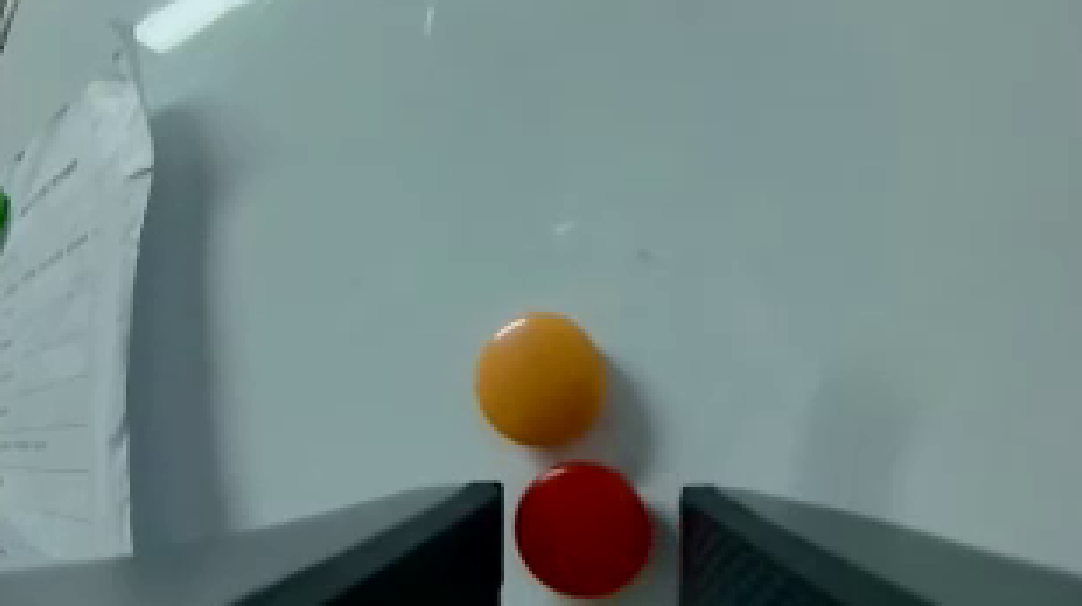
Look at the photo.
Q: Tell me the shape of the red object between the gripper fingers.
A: It is round, like a disc.
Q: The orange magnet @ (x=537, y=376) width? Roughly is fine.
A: 28 mm
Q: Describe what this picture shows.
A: A gripper with dark fingertips is positioned around a round red object, with a round orange one just beyond it on a glossy pale surface and a sheet of printed paper at the left.
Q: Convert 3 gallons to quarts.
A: 12 quarts
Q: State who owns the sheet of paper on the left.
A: I can't tell from the photo who owns the paper.
